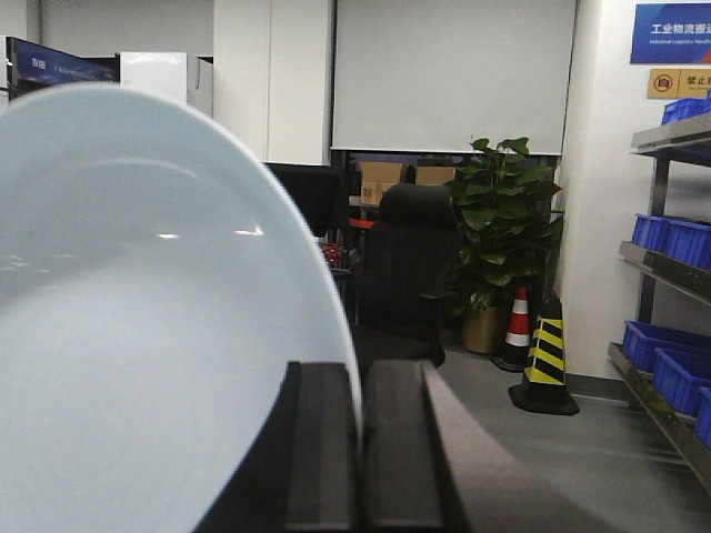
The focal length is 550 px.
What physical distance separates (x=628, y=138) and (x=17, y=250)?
280.8 centimetres

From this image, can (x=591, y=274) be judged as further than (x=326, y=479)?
Yes

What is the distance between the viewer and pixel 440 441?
0.277 feet

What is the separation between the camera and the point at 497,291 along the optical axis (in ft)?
10.244

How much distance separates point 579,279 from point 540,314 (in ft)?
0.951

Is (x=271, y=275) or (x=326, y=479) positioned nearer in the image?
(x=326, y=479)

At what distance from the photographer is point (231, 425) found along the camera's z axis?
0.489ft

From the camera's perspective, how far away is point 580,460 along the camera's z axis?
84.49 inches

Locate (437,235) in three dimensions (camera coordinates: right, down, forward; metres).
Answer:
(0.340, -0.046, 2.276)

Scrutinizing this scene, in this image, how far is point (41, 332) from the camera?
0.535 ft

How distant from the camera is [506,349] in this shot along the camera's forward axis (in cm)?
308.4

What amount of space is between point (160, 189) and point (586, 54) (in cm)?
303.7

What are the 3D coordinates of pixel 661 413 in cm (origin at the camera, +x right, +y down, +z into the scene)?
(105.4, 57.4, 191.4)

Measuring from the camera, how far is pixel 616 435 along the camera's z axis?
235.7cm

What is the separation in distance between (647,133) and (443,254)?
38.08 inches

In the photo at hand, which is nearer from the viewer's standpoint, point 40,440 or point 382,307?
point 40,440

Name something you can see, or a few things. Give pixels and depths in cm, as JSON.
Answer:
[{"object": "white plate", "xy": [144, 323], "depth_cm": 15.9}]

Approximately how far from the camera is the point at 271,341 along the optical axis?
146 millimetres
